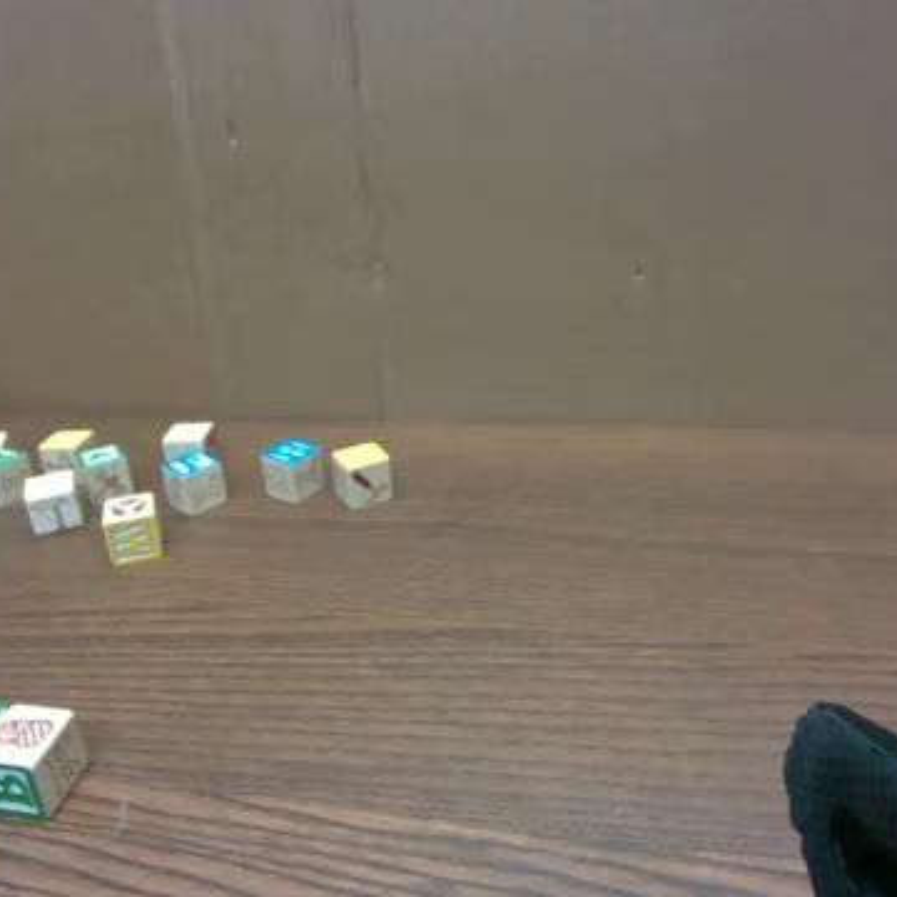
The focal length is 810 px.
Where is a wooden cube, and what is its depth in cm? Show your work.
Position in the image: (290, 462)
Opposite edges: (292, 439), (292, 502)
Size in the image = 502 - 439 = 63 px
Physical size ≈ 4.2 cm
Depth = focal length × physical size / size in the image = 810 × 4.2 / 63 = 54.0 cm
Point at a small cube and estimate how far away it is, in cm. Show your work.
Position in the image: (28, 748)
Opposite edges: (31, 706), (31, 818)
Size in the image = 818 - 706 = 112 px
Physical size ≈ 4.3 cm
Depth = focal length × physical size / size in the image = 810 × 4.3 / 112 = 31.1 cm
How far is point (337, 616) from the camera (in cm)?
42.5
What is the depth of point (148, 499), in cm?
49.5
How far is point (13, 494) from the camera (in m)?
0.572
